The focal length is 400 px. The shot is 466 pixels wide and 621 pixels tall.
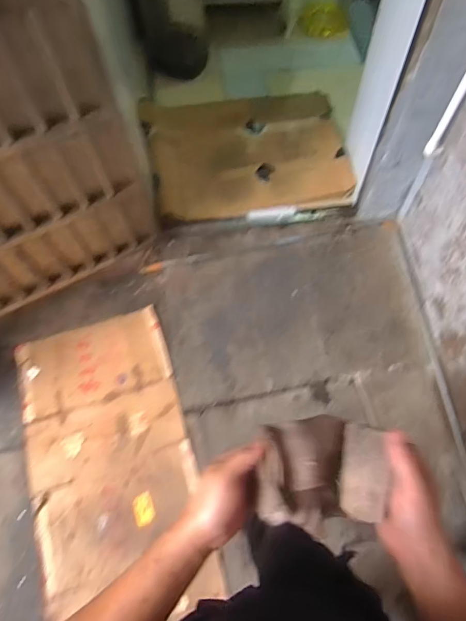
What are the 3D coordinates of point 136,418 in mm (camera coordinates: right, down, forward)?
(-339, 392, 1505)

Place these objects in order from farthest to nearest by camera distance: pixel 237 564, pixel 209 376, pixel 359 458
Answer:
pixel 209 376 → pixel 237 564 → pixel 359 458

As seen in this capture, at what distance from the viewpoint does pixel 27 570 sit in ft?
4.30

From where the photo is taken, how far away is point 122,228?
1361mm

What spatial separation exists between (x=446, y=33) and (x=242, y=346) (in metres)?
1.11

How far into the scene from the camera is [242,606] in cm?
53.3

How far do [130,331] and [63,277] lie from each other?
1.088 ft

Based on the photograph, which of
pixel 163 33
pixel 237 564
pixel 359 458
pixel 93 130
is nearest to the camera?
pixel 359 458

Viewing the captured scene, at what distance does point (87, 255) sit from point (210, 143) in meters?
0.74

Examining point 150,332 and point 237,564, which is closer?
point 237,564

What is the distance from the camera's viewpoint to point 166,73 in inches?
76.20

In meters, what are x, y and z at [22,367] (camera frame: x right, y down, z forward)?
(-0.775, 0.212, 1.601)

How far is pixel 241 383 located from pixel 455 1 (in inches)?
49.09

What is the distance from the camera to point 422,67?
1016 millimetres

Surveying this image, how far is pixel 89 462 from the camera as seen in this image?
4.746 feet

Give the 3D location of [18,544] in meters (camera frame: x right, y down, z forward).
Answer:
(-0.661, 0.734, 1.345)

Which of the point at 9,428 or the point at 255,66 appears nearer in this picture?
the point at 9,428

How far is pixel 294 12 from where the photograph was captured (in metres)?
1.99

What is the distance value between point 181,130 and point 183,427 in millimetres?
1226

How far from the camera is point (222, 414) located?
148.4 cm

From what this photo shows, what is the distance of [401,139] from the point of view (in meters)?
1.23

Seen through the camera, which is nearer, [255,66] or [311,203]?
[311,203]

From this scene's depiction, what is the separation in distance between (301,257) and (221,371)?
1.709 feet
